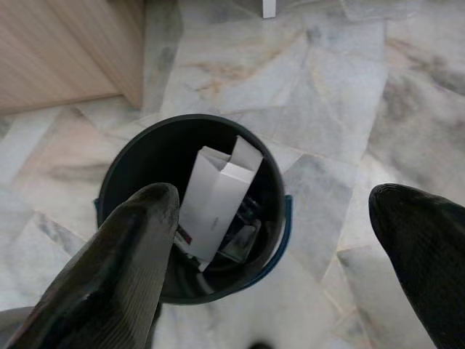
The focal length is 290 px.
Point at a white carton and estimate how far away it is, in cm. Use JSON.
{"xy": [218, 197], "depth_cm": 52.7}
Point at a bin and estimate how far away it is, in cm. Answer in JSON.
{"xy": [130, 161], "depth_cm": 47.7}
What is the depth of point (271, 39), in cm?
85.1
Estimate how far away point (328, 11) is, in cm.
85.9
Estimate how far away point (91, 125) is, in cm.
84.3
